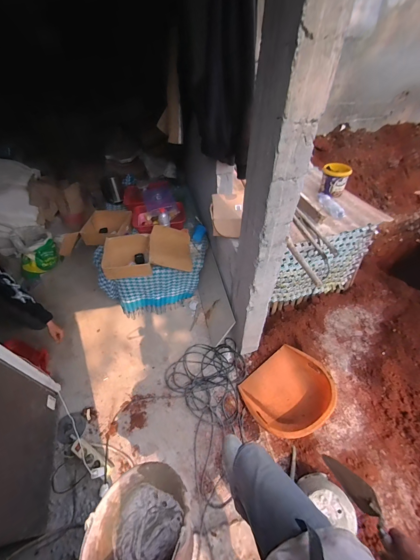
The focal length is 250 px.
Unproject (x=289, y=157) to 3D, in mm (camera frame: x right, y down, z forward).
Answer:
(214, -332, 686)

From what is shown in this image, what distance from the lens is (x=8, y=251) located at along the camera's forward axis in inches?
75.46

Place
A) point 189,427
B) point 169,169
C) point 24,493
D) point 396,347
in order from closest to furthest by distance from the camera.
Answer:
1. point 24,493
2. point 189,427
3. point 396,347
4. point 169,169

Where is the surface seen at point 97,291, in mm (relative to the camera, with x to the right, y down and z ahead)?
(-866, 89, 1946)

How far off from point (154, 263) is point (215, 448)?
3.222 ft

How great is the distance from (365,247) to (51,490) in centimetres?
200.0

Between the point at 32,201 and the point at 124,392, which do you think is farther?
the point at 32,201

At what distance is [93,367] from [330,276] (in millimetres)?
1559

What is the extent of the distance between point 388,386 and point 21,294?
2043mm

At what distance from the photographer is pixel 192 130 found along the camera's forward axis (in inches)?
61.48

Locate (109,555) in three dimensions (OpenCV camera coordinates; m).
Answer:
(-0.233, 0.639, 0.588)

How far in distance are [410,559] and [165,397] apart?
3.681 feet

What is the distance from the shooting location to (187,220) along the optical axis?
176.3cm

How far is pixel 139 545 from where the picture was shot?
612 mm

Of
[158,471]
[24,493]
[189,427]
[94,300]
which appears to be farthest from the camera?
[94,300]

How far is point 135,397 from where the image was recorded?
141.0 centimetres

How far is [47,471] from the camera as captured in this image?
3.767 ft

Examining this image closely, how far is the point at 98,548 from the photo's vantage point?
0.577 meters

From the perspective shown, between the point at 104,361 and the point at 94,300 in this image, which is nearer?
the point at 104,361

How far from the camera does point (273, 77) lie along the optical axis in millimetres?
627

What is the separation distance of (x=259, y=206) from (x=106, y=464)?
4.341ft

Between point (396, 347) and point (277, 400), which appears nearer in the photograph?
point (277, 400)

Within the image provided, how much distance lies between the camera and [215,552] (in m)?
0.989
